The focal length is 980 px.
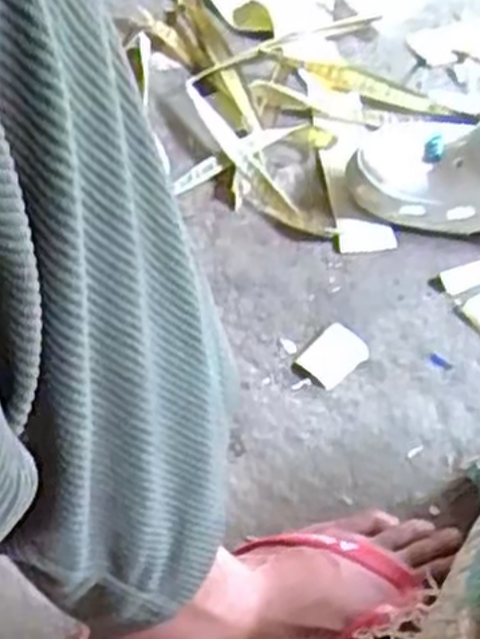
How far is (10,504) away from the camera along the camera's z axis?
27.7cm

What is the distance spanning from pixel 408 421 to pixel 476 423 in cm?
4.7

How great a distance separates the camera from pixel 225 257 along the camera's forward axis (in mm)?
791

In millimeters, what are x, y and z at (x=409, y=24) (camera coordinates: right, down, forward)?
(154, -267, 891)

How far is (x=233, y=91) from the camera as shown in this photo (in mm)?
867

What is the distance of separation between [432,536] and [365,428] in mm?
95

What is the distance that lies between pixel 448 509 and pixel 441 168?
262mm

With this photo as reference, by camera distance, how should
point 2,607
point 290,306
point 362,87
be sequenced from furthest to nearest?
point 362,87, point 290,306, point 2,607

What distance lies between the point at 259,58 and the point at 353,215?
18.6cm

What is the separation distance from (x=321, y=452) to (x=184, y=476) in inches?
10.03

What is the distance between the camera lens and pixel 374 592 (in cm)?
55.2

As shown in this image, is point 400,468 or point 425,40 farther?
point 425,40

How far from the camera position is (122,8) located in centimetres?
93.4

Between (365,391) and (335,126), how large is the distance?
0.860 ft

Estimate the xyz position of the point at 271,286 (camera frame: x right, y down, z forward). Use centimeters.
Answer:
(2.4, -2.5, 75.4)

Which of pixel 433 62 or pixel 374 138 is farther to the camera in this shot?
pixel 433 62

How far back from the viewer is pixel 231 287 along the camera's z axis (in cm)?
76.0

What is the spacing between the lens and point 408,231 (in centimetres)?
77.1

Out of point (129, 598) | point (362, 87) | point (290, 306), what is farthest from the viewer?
point (362, 87)

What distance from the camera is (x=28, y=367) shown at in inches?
11.05

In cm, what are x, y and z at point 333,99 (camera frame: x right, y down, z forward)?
(8.2, -19.1, 85.9)

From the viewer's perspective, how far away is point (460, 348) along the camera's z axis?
0.695 metres
